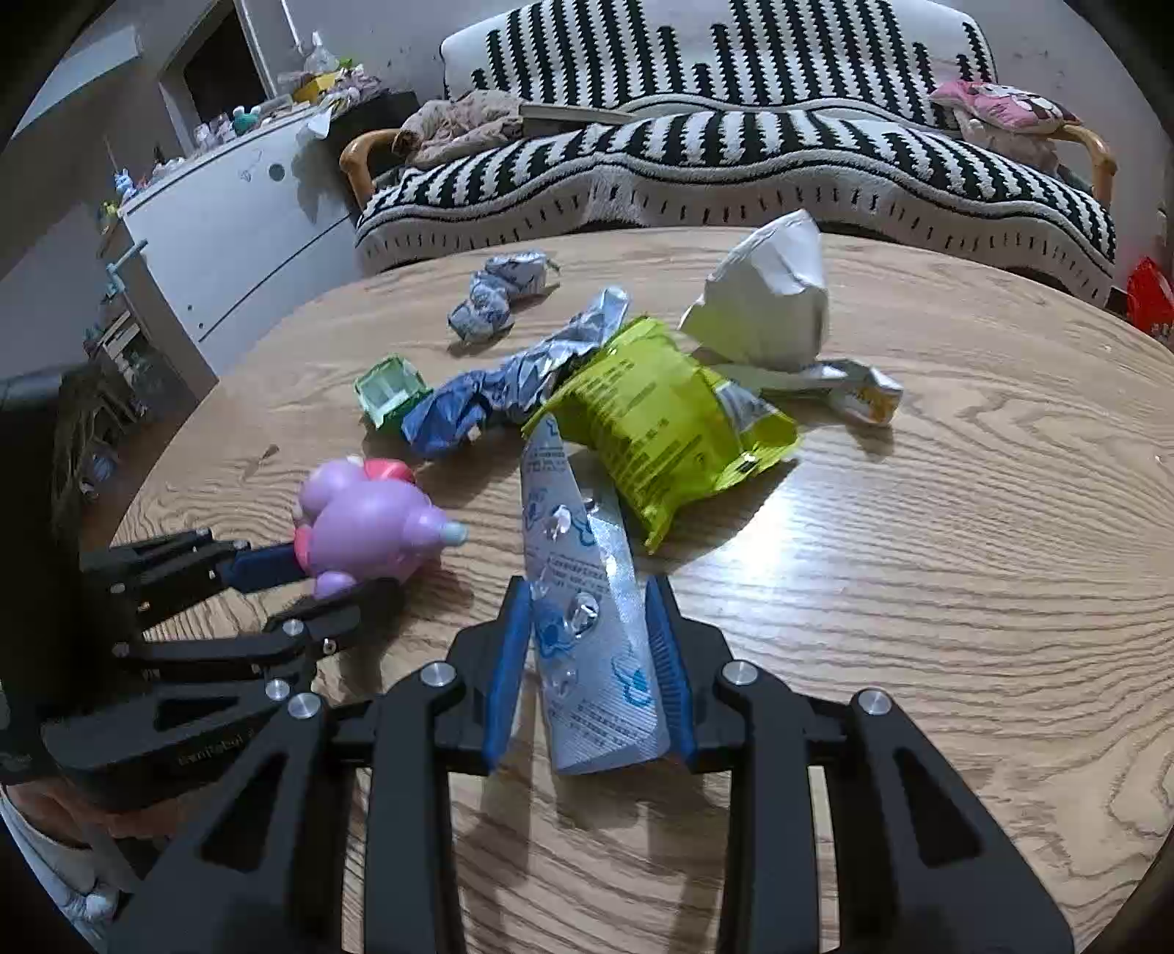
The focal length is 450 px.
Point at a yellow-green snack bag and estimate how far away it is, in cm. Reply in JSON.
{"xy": [674, 432], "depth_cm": 14.3}
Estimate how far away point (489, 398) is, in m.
0.185
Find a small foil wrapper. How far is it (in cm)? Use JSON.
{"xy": [601, 693], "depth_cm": 9.6}
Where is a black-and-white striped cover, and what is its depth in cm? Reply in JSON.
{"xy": [735, 166], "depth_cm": 54.3}
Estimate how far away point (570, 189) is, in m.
0.643
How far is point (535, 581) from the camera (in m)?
0.125
